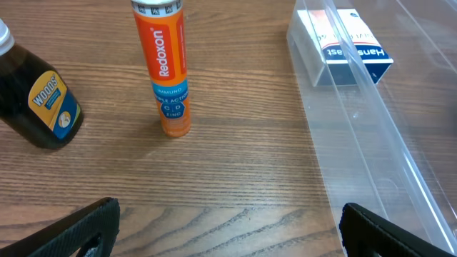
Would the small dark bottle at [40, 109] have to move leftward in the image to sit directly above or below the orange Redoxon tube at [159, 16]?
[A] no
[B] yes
[A] no
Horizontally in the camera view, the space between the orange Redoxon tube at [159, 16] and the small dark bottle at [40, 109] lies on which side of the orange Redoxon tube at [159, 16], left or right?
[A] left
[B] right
[A] left
